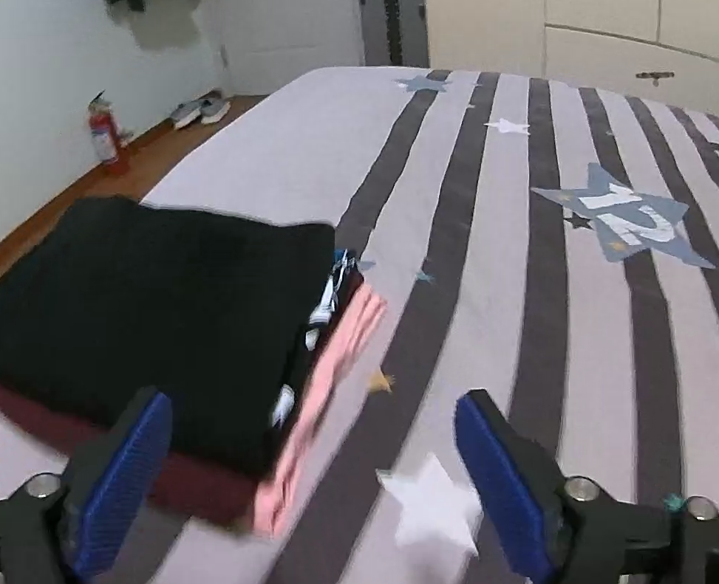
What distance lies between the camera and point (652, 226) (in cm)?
42.5

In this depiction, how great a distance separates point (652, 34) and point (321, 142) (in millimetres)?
1212

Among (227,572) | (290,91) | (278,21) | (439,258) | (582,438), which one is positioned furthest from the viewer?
(278,21)

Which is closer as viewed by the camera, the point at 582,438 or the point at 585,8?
the point at 582,438

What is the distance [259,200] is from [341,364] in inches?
10.88

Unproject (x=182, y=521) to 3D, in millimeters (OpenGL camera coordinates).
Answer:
(-103, -141, -240)

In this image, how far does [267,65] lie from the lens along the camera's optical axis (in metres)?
2.101

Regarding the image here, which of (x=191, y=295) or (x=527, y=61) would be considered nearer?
(x=191, y=295)

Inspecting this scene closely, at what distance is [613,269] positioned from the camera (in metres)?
0.381

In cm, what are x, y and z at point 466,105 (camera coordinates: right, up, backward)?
(18.0, 30.1, -69.5)

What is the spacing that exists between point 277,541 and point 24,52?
182.3 cm

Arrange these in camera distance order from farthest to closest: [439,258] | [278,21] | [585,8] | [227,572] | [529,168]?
[278,21]
[585,8]
[529,168]
[439,258]
[227,572]

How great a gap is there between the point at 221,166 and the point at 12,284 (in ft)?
1.179

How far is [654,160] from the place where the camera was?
0.535 meters

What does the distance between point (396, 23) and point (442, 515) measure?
158.7 cm

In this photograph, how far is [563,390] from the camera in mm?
294

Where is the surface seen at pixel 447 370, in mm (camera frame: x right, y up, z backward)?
(62, -56, -318)

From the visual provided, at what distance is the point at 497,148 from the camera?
1.876 feet

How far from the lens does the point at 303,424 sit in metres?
0.266

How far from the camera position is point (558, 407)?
285 millimetres

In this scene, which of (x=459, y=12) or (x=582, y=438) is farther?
(x=459, y=12)

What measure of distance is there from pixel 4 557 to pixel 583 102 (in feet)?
2.864

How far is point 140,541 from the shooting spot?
0.750ft
